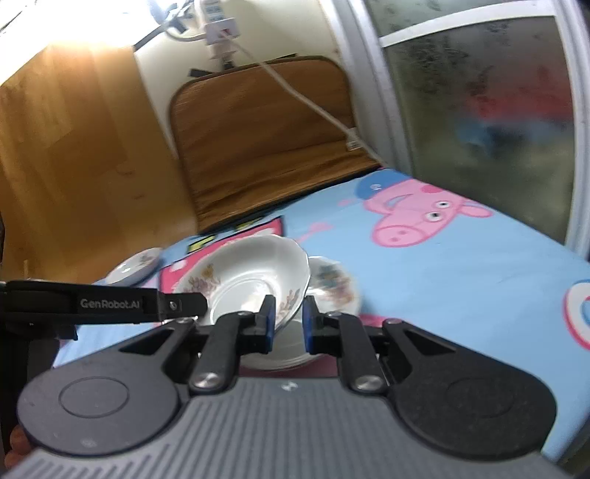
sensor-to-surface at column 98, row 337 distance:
278 millimetres
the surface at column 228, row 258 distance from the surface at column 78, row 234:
520 millimetres
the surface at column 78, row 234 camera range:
492 millimetres
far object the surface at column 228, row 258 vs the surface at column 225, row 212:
the surface at column 225, row 212
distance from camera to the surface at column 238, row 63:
471 millimetres
